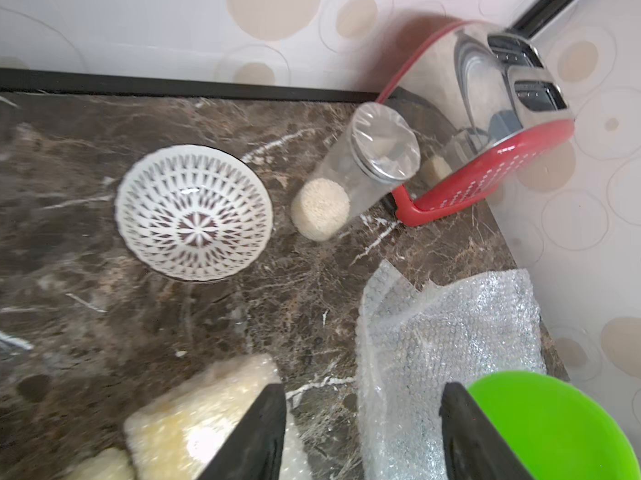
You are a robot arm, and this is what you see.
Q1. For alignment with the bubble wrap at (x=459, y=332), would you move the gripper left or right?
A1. Right.

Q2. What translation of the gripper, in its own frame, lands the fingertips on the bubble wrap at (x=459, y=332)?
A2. 5.4 in right, then 9.1 in down, then 10.2 in forward.

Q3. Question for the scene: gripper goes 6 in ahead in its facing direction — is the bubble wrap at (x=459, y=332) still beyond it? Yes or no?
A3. yes

